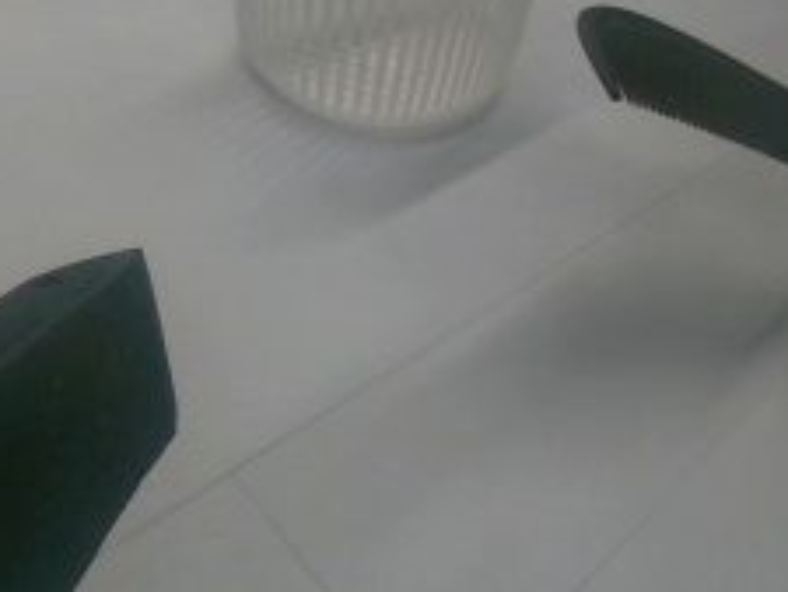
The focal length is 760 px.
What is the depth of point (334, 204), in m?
0.292
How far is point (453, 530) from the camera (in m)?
0.230
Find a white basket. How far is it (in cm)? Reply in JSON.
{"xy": [379, 5], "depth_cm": 26.6}
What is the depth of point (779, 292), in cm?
33.5
